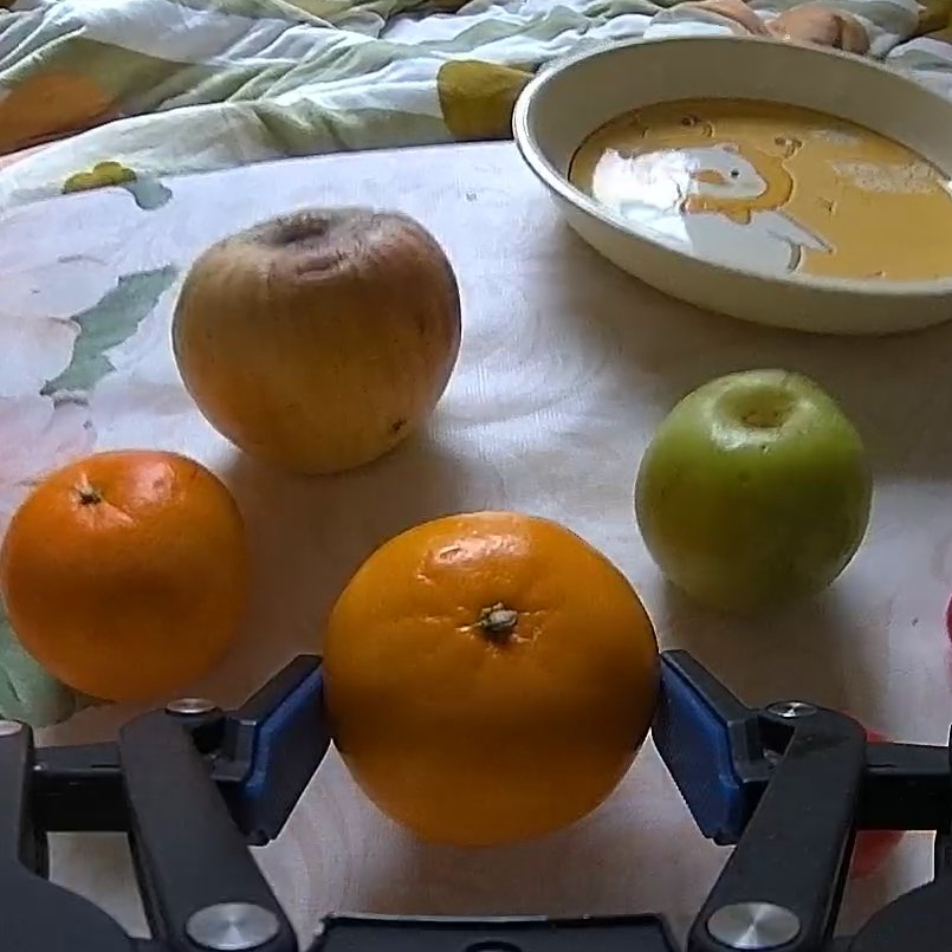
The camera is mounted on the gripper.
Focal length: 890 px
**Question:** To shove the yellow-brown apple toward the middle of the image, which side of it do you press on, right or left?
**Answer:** Left

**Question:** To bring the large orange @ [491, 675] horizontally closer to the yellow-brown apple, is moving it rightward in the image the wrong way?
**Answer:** Yes

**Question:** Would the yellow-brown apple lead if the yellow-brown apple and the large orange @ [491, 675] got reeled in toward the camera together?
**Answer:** No

